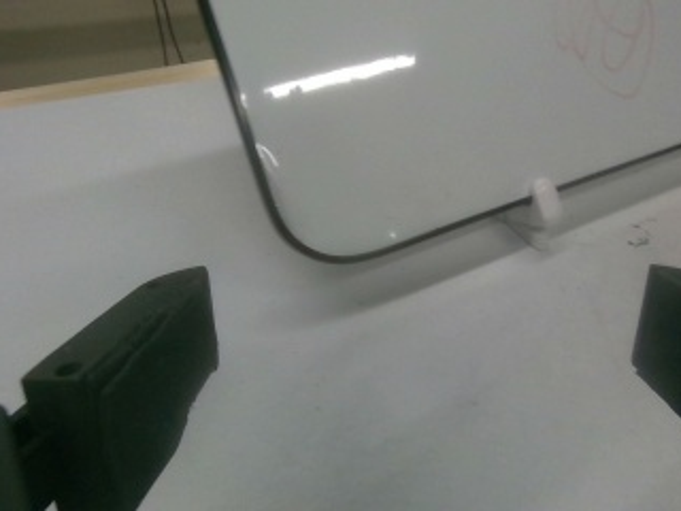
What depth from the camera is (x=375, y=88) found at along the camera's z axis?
0.621 feet

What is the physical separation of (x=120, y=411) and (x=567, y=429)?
14.9 centimetres

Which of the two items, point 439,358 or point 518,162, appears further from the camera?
point 518,162

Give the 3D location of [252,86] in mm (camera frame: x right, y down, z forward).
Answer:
(-33, -64, 175)

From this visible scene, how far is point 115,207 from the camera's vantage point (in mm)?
260

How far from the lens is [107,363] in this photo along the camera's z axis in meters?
0.064

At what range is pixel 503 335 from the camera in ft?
0.615

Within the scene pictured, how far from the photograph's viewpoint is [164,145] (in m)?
0.304

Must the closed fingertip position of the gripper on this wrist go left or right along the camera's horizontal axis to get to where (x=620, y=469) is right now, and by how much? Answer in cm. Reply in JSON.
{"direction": "right", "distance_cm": 7.3}

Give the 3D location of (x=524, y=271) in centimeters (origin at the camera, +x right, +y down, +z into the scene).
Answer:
(8.8, 0.8, 21.3)

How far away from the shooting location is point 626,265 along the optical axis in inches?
8.37

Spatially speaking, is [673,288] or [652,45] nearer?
[673,288]

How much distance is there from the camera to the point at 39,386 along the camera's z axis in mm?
60

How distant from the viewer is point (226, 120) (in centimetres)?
32.6

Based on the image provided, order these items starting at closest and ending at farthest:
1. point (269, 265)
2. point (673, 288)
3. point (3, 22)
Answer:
point (673, 288)
point (269, 265)
point (3, 22)

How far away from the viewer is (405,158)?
0.192 m

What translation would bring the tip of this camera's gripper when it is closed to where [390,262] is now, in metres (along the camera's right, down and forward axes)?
(0.005, -0.003, 0.109)

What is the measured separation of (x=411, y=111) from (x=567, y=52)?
0.093m

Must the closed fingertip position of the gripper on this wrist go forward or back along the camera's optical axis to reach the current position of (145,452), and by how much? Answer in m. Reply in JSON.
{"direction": "back", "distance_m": 0.041}

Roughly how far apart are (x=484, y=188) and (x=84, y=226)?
0.668ft

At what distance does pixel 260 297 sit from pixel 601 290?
0.508ft

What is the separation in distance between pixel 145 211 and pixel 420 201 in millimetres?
152

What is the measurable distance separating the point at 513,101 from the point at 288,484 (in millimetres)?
185

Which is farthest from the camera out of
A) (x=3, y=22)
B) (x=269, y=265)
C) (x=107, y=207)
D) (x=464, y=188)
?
(x=3, y=22)

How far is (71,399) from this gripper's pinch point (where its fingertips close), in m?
0.075

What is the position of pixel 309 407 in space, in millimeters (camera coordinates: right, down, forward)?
(-11, 56, 170)
